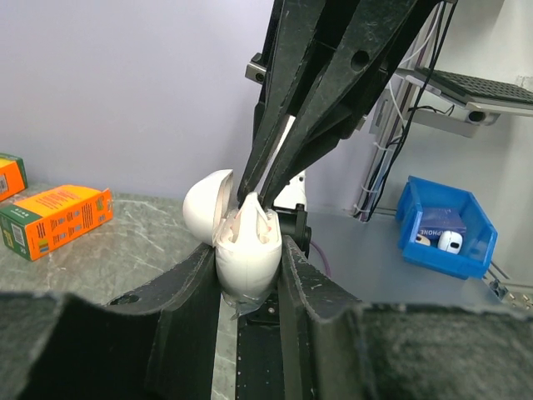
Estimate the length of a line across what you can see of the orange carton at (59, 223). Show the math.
Real span: about 9.3 cm
Edges: (47, 191), (66, 242)
Span in pixels = sqrt((66 - 47)^2 + (242 - 191)^2) = 54 px
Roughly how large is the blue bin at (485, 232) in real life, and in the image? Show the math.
Real span: about 22.5 cm
Edges: (395, 216), (495, 243)
Span in pixels = sqrt((495 - 395)^2 + (243 - 216)^2) = 104 px
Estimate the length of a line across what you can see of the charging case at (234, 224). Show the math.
Real span: about 4.6 cm
Edges: (206, 176), (271, 286)
Span in pixels = sqrt((271 - 206)^2 + (286 - 176)^2) = 128 px
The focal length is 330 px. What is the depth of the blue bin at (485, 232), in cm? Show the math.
Distance from the camera = focal length * real span / span in pixels = 330 * 22.5 / 104 = 71.4 cm
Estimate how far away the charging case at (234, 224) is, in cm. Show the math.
Distance from the camera = focal length * real span / span in pixels = 330 * 4.6 / 128 = 11.9 cm
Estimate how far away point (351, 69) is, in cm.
13.8
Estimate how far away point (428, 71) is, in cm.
56.9
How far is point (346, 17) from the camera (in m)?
0.151
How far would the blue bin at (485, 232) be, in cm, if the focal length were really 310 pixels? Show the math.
Distance from the camera = focal length * real span / span in pixels = 310 * 22.5 / 104 = 67.1 cm
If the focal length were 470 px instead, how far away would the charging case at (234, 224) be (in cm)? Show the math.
Distance from the camera = focal length * real span / span in pixels = 470 * 4.6 / 128 = 16.9 cm
